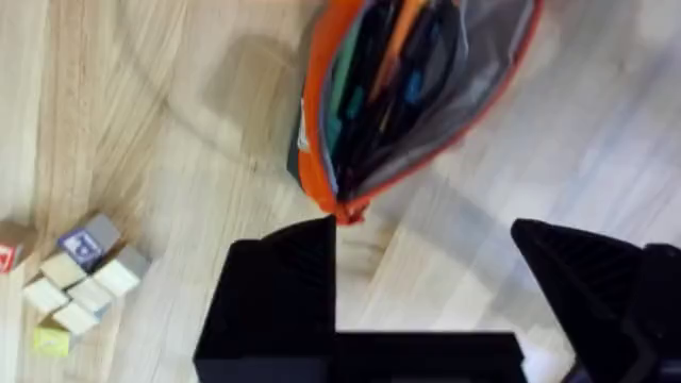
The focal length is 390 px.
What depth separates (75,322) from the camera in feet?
1.167

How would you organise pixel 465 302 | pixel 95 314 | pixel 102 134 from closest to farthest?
pixel 102 134 < pixel 95 314 < pixel 465 302

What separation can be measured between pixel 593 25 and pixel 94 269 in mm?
470

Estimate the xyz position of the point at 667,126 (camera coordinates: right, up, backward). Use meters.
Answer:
(0.304, 0.064, -0.357)

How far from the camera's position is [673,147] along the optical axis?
366 millimetres

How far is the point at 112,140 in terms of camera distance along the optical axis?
12.66 inches

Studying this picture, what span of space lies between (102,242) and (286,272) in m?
0.258

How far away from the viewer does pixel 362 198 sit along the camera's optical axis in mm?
265

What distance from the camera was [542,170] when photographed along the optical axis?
1.197 ft

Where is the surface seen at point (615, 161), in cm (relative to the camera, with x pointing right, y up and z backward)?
(26.4, 3.3, -36.7)

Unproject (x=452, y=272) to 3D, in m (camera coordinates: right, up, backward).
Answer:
(0.121, -0.081, -0.405)

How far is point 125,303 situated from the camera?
0.388 meters

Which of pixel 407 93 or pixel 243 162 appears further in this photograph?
pixel 243 162

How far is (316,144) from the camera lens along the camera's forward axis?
24.1 centimetres

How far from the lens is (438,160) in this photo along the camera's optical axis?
0.352 metres

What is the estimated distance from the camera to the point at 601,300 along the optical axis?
148 millimetres

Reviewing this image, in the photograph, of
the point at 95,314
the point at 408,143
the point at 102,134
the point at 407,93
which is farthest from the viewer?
the point at 95,314

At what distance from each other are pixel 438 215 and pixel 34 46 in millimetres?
360

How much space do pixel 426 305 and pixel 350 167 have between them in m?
0.215

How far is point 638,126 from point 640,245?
13.6 centimetres

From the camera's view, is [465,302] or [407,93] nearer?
[407,93]

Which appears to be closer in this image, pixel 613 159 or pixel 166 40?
pixel 166 40

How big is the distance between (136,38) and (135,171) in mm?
109
